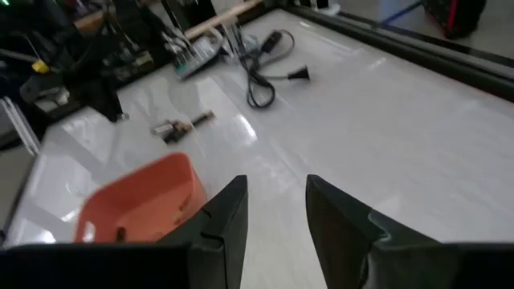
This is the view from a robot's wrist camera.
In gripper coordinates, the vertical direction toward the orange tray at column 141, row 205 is down.
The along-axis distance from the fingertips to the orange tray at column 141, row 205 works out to 22 centimeters.
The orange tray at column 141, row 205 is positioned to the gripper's left.
